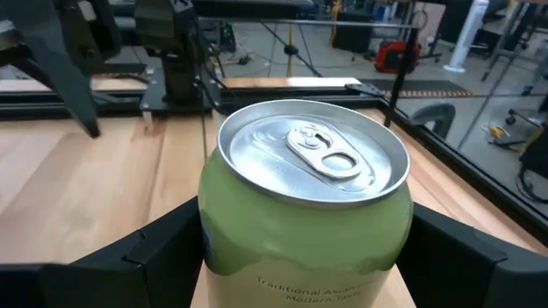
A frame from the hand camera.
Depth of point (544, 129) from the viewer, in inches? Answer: About 71.5 in
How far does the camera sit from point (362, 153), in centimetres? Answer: About 8.2 cm
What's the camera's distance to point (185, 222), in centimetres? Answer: About 8.0 cm
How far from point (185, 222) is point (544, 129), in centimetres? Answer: About 248.0 cm
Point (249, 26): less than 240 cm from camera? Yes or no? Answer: No
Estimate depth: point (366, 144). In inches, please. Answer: About 3.4 in
